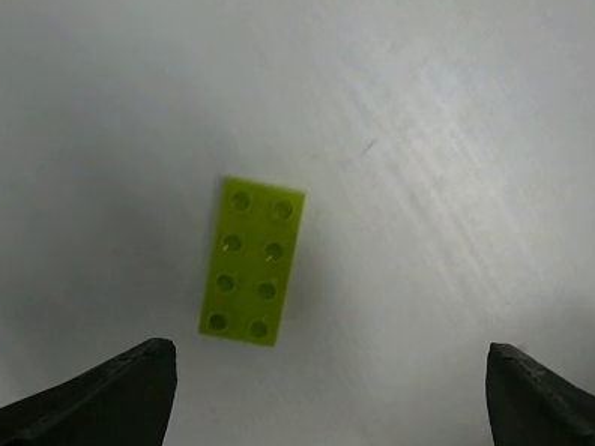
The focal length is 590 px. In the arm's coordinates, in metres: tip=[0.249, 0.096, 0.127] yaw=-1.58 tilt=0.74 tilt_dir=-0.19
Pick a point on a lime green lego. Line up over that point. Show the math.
Lime green lego: pixel (259, 221)
Where the gripper would land: (298, 284)
Offset right in the picture ≈ -0.016 m
Offset up in the picture ≈ 0.028 m
Picture right, in the arm's axes = (cos(yaw), sin(yaw)) = (cos(-1.58), sin(-1.58)) = (-0.009, -1.000)
Picture up, in the arm's axes = (-sin(yaw), cos(yaw)) = (1.000, -0.009)
Move = offset right × picture right + offset up × picture up = -0.016 × (-0.009, -1.000) + 0.028 × (1.000, -0.009) = (0.028, 0.016) m
Target = tip + move = (0.249, 0.096) + (0.028, 0.016) = (0.277, 0.112) m
Distance to move = √(0.028² + 0.016²) = 0.032 m
Already lined up (within 0.02 m)? 0.032 ≥ 0.02, so no
